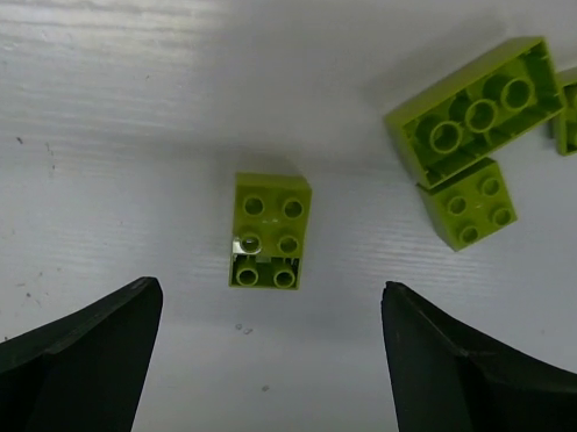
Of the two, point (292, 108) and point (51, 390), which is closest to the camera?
The nearer one is point (51, 390).
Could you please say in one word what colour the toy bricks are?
Green
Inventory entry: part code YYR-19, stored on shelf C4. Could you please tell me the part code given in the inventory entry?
YYR-19
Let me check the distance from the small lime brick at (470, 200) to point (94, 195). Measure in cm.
About 16.4 centimetres, straight-line.
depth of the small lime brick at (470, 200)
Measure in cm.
The camera is 19.9 centimetres from the small lime brick at (470, 200).
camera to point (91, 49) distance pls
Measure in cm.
Close to 18.0 centimetres.
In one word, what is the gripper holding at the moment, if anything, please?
Nothing
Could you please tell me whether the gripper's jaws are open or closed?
They are open
